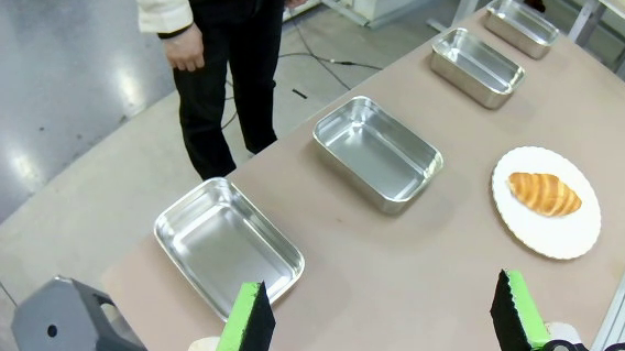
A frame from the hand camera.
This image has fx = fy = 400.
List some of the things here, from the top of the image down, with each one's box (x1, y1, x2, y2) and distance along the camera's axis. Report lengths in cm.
- metal tray: [430, 29, 525, 109], 80.7 cm
- metal tray: [314, 97, 443, 215], 63.7 cm
- white plate: [492, 146, 601, 260], 60.1 cm
- croissant: [508, 173, 582, 217], 60.5 cm
- metal tray: [154, 178, 305, 319], 53.1 cm

